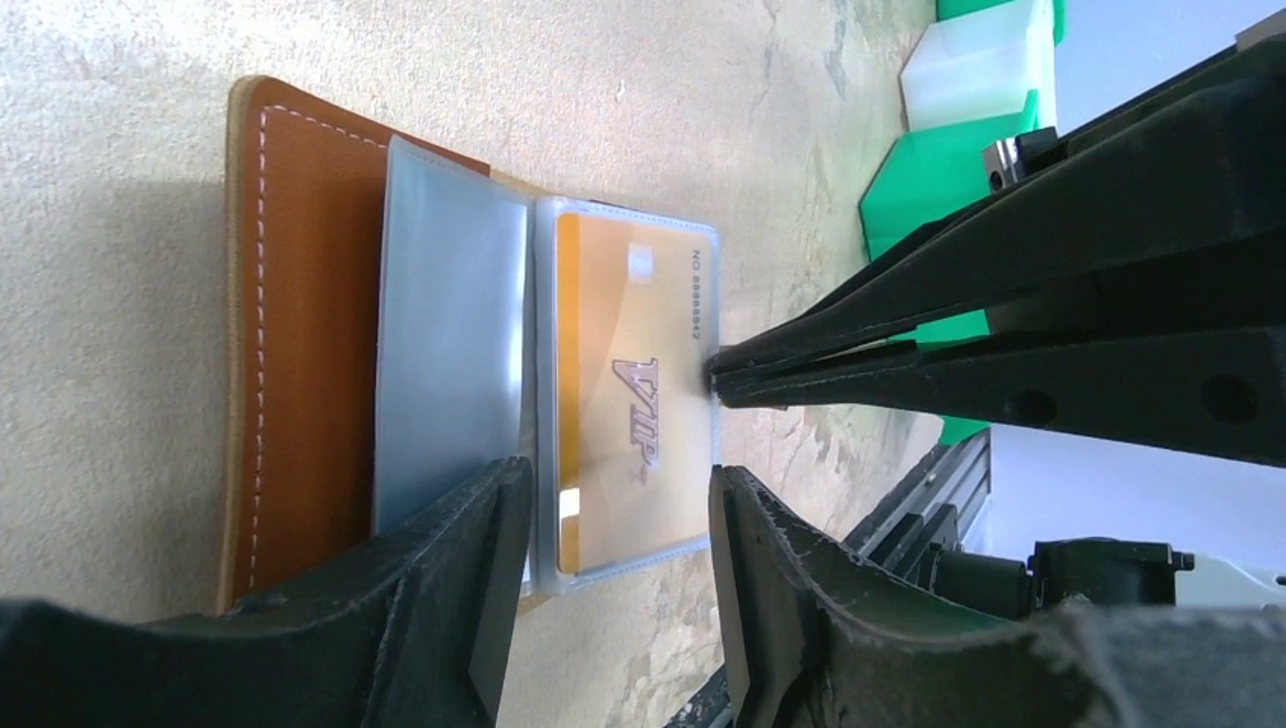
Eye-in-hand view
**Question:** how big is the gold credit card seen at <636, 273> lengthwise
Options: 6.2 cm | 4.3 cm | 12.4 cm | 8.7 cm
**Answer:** 8.7 cm

